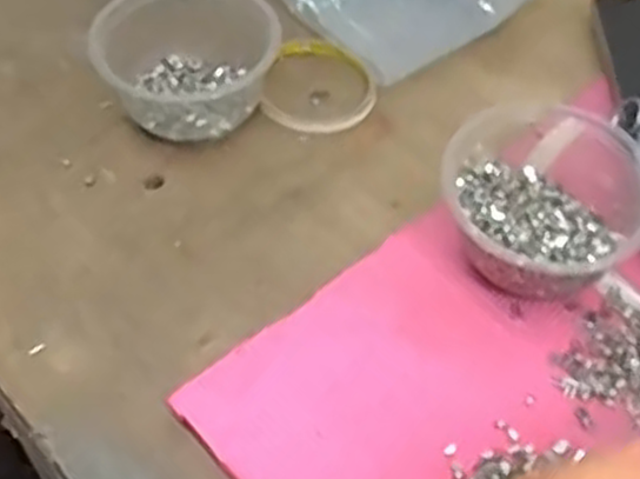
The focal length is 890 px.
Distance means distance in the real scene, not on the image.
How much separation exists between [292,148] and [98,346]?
0.17m

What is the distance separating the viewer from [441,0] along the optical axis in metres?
0.65

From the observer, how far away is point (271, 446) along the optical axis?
445 millimetres

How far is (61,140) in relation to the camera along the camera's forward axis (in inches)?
22.87

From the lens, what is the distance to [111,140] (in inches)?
22.90

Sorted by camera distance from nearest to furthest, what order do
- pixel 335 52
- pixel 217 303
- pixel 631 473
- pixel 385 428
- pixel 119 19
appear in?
1. pixel 631 473
2. pixel 385 428
3. pixel 217 303
4. pixel 119 19
5. pixel 335 52

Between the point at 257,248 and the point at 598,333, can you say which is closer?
the point at 598,333

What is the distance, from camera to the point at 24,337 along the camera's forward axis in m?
0.49

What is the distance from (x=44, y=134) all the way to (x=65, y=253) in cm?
10.4

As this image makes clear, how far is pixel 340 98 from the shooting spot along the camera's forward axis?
0.60m

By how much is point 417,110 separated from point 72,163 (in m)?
0.23

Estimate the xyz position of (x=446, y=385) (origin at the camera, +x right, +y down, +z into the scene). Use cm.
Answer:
(6.6, 7.6, 46.6)

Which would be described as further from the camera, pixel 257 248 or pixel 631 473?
pixel 257 248

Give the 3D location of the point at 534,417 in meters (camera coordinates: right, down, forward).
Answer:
(0.109, 0.090, 0.454)

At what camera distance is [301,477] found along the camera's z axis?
0.44 meters

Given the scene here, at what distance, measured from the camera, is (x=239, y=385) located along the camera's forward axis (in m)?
0.46

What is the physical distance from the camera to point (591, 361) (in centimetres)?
46.9

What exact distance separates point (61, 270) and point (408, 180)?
0.21 metres

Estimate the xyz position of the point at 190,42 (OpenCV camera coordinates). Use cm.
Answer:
(-8.8, -13.3, 60.5)

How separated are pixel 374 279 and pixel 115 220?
0.16 meters

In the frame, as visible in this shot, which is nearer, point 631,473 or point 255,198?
point 631,473

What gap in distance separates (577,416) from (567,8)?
1.122 feet

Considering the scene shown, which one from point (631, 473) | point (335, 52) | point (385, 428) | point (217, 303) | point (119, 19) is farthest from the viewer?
point (335, 52)
